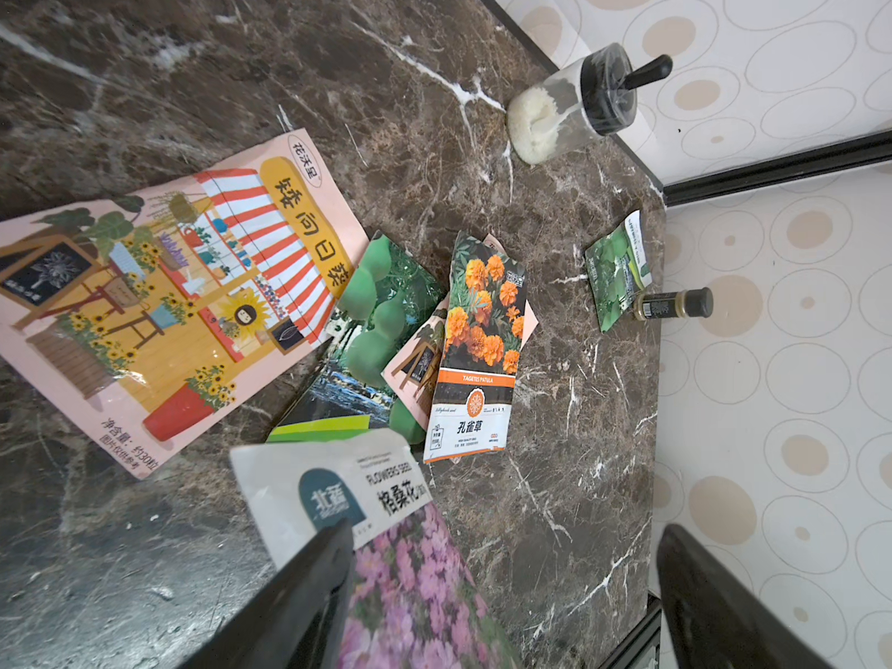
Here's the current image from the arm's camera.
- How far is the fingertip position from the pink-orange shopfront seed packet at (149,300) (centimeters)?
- 20.4 centimetres
